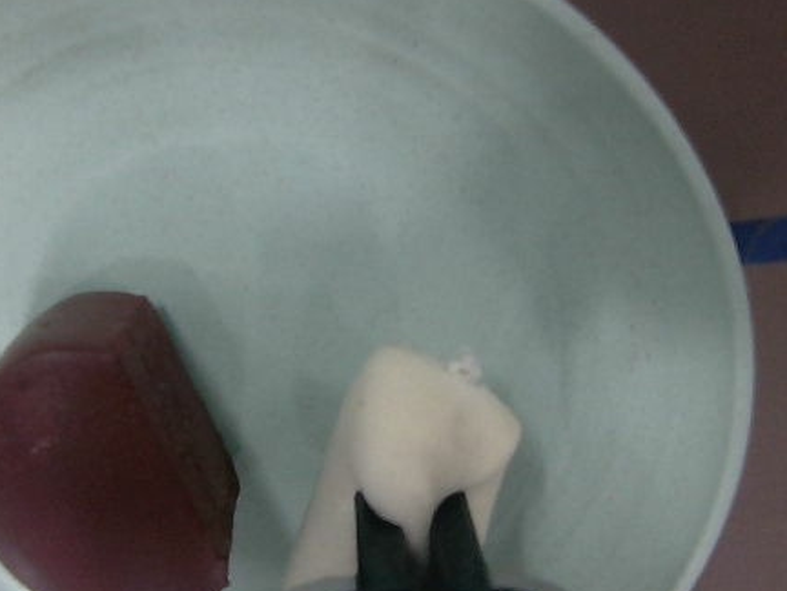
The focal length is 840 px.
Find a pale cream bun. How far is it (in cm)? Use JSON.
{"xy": [421, 429], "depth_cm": 16.5}
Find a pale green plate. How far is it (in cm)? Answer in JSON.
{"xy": [305, 55], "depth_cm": 15.9}
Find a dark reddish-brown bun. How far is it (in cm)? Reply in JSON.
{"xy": [93, 466], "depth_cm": 14.8}
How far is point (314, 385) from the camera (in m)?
0.18
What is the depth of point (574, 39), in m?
0.14
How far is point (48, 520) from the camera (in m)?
0.15
